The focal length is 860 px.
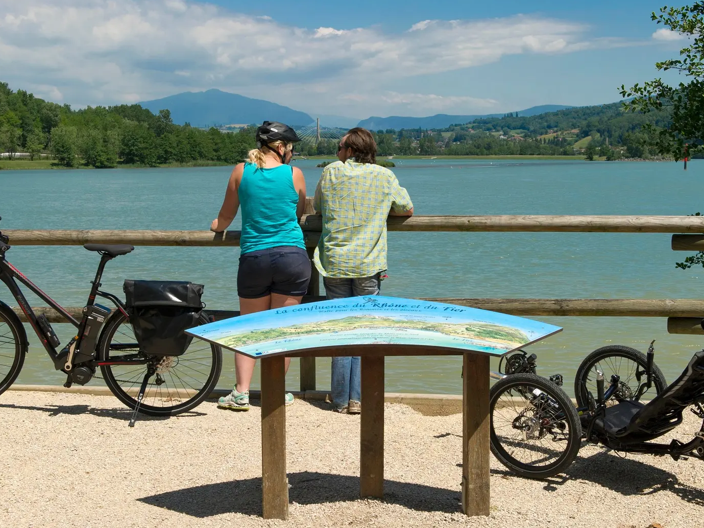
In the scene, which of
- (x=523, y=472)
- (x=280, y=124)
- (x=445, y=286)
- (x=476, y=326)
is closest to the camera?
(x=476, y=326)

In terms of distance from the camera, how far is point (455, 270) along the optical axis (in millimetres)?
21764

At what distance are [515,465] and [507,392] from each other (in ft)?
1.31

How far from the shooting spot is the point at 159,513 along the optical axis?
13.7 feet

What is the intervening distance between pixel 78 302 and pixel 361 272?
12.6m

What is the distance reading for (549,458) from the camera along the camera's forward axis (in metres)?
4.79

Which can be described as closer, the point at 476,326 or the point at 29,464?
the point at 476,326

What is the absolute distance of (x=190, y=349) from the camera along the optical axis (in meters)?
9.44

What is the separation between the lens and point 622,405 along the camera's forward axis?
4880mm

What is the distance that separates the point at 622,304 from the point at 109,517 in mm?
3700

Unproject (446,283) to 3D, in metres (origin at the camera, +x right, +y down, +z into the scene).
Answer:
(2.14, 0.44, 19.37)

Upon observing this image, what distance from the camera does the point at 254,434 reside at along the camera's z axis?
5.49 m

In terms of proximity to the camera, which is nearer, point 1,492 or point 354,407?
point 1,492

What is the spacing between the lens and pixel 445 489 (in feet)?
14.9

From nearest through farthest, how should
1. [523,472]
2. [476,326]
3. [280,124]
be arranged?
1. [476,326]
2. [523,472]
3. [280,124]

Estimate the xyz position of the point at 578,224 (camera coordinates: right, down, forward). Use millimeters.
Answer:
(1553, -272, 5906)

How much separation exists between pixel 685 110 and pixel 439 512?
636 centimetres

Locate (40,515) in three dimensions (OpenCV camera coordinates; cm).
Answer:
(-151, 122, 416)

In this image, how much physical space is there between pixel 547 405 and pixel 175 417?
2551 mm

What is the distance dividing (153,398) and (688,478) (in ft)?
11.8

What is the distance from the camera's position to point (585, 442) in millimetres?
4785

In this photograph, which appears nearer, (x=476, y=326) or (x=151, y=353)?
(x=476, y=326)

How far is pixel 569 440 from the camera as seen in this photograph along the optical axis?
14.9 feet
